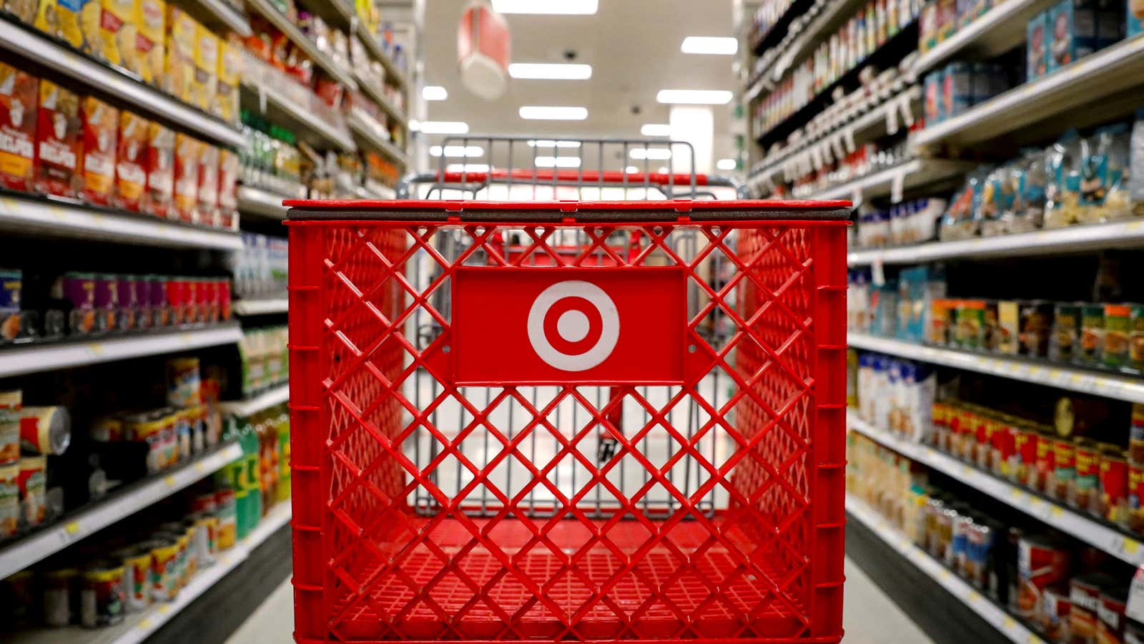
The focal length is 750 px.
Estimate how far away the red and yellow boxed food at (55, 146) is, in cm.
174.7
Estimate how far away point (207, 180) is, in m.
2.50
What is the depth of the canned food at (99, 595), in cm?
201.6
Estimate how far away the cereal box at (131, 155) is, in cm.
205.5
